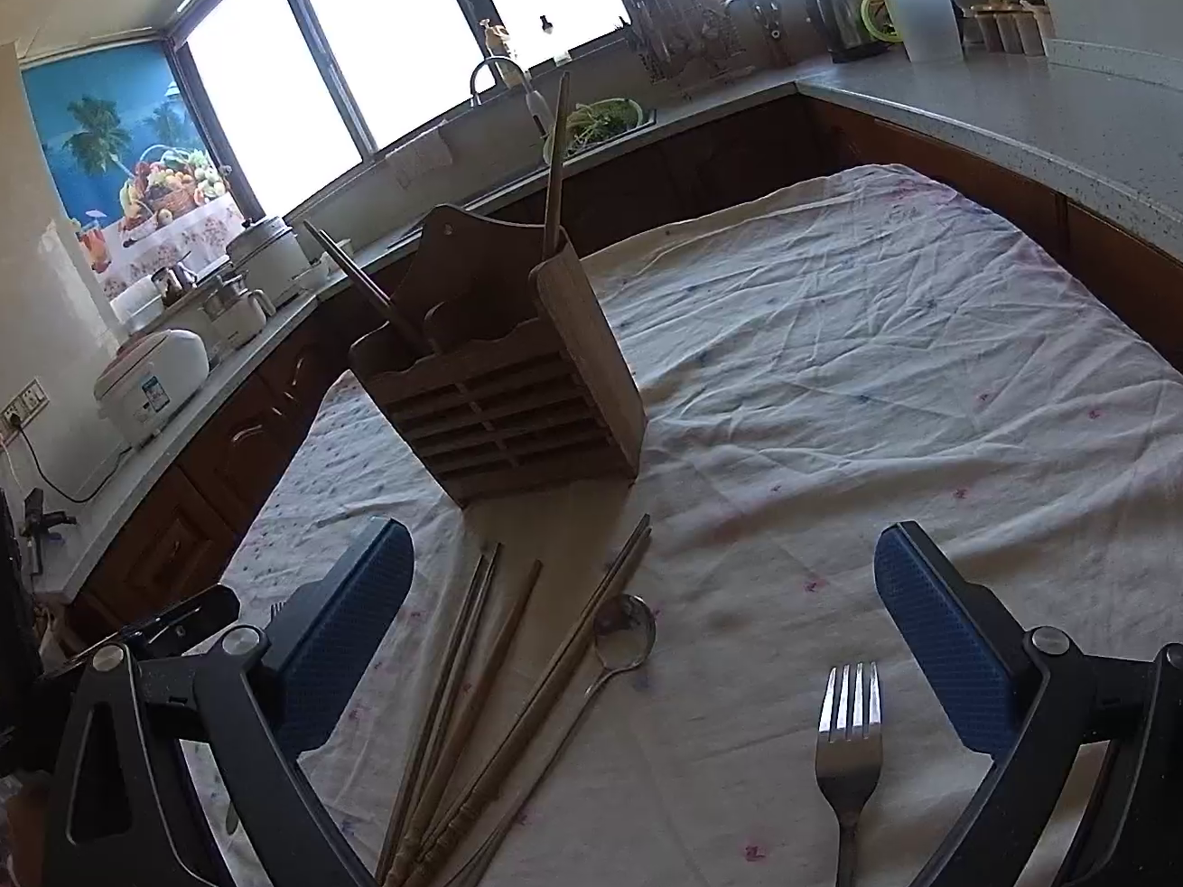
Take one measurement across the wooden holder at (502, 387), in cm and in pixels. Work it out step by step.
Actual span ≈ 19.3 cm
Edge pixels: (434, 208), (533, 490)
Span in pixels = √((533 - 434)² + (490 - 208)²) = 299 px
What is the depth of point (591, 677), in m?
0.227
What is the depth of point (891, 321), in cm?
35.3
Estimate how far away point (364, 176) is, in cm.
180.5
